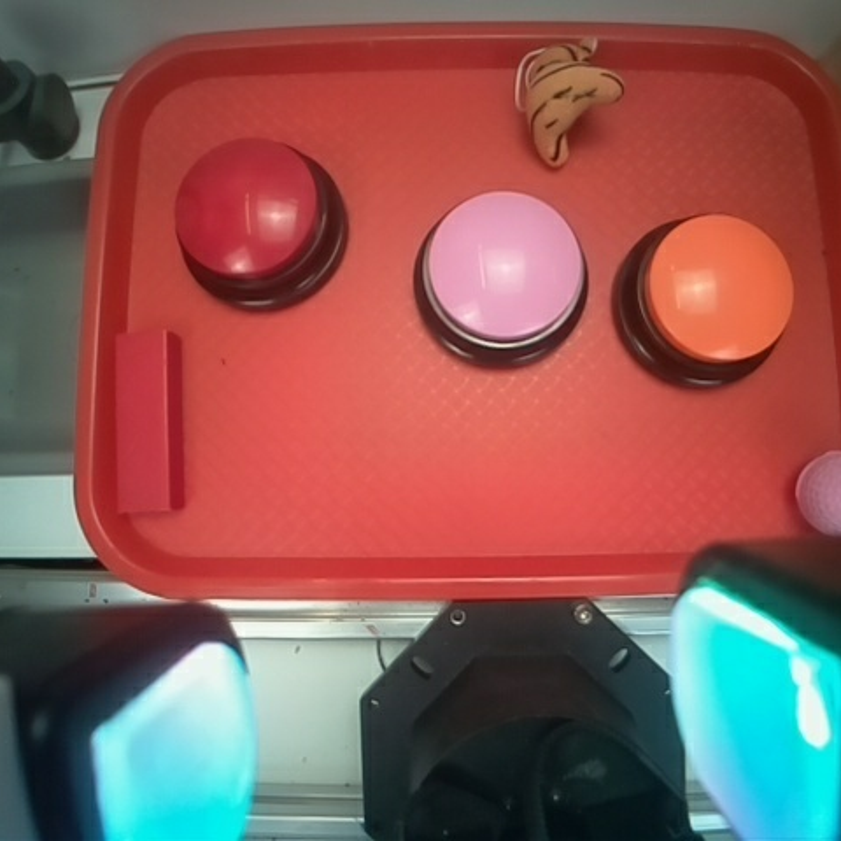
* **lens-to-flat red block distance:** 27.6 cm
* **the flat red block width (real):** 3.1 cm
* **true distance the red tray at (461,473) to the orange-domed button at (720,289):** 15.0 cm
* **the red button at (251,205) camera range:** 26.3 cm
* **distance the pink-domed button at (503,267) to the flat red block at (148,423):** 18.7 cm
